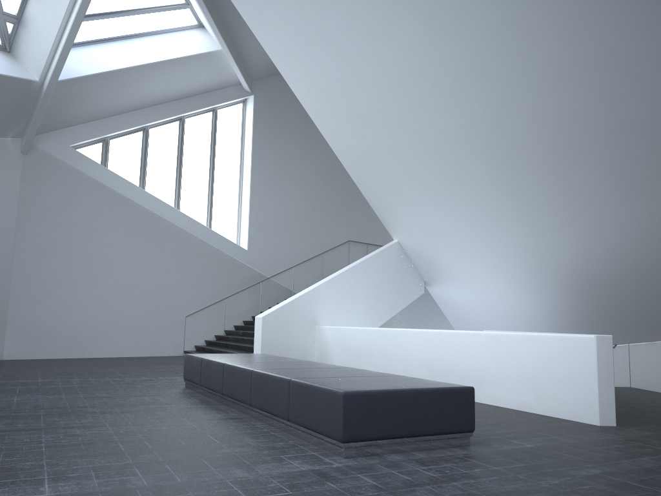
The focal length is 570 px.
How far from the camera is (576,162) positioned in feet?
28.7

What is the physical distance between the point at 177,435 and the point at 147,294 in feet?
42.3

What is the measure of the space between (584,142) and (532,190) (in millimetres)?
1948

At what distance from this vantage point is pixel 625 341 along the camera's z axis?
12.0m

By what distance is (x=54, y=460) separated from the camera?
15.2 feet

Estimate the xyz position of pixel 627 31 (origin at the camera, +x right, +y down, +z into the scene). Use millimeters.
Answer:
(3319, -2418, 6392)

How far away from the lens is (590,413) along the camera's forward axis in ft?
23.1

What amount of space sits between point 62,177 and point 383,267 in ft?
31.5

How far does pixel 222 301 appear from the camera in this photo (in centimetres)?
1978

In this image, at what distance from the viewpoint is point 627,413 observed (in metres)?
8.14

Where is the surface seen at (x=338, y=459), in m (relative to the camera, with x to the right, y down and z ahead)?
(0.07, 1.81, 4.90)

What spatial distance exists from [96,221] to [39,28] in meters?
5.60

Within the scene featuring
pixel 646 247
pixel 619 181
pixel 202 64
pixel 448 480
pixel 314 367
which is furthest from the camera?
pixel 202 64

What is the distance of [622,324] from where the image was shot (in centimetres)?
1156

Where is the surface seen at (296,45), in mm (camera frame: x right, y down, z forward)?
(-729, -4355, 12319)

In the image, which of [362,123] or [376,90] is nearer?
[376,90]

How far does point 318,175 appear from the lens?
23401mm

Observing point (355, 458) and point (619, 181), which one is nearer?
point (355, 458)

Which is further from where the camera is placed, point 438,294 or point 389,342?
point 438,294

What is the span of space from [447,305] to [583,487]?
1489 cm

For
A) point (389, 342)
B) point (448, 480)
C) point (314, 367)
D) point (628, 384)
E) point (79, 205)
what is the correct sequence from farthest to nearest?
point (79, 205) → point (628, 384) → point (389, 342) → point (314, 367) → point (448, 480)

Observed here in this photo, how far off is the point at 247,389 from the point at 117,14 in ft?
41.8

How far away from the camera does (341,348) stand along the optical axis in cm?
1290
